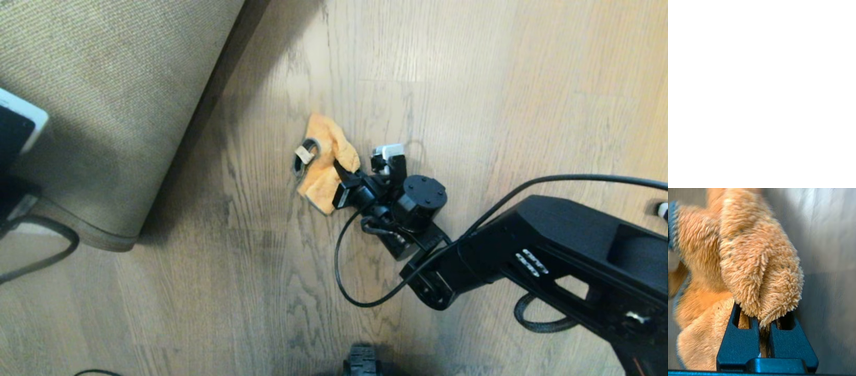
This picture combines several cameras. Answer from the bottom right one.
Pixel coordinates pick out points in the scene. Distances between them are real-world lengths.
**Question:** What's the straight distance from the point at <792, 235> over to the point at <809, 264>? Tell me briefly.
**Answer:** That's roughly 2.3 cm.

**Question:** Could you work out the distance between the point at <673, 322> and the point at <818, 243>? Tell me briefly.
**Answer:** Close to 19.5 cm.

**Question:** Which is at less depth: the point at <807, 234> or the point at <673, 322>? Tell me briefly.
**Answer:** The point at <807, 234> is nearer.

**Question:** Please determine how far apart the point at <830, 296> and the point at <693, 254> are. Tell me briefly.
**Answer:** Around 9.4 cm.

